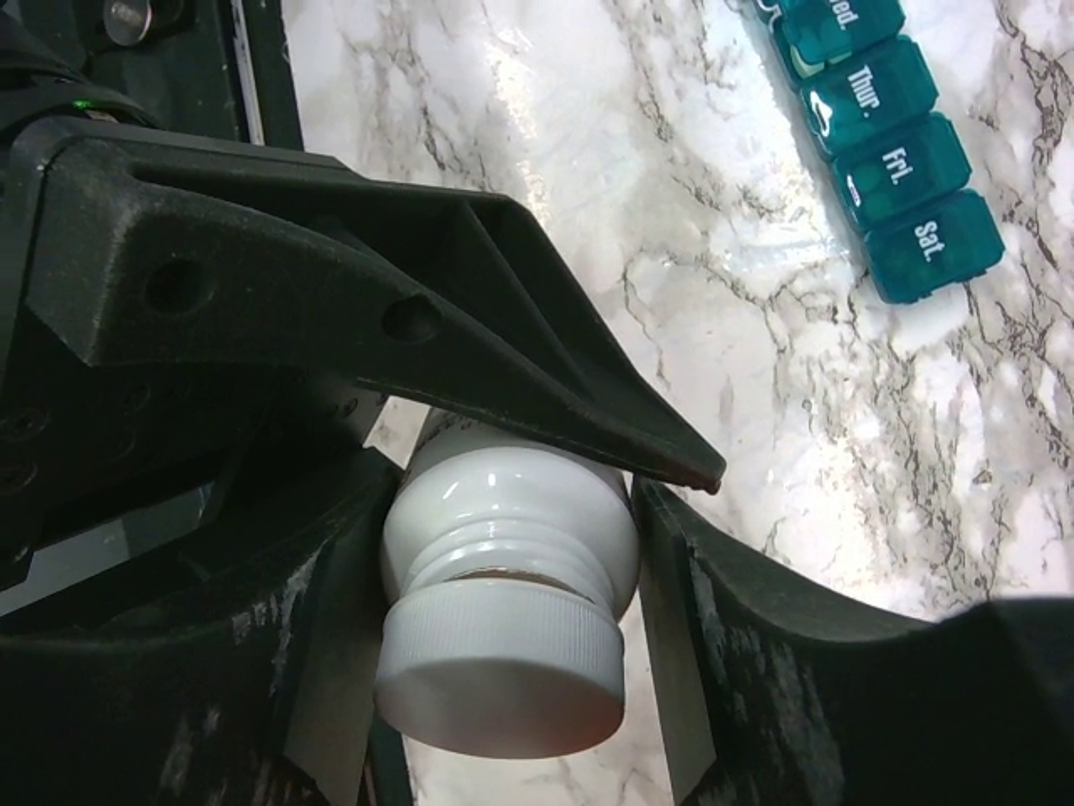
Q1. What's the actual width across the cap seen at 497,667?
A1. 3.8 cm.

Q2. How wide should I open the fingers to get around the white bottle seen at 509,554?
A2. 4.5 cm.

Q3. Which one's nearer, the pill organizer seen at 860,76 or the cap seen at 497,667?
A3. The cap.

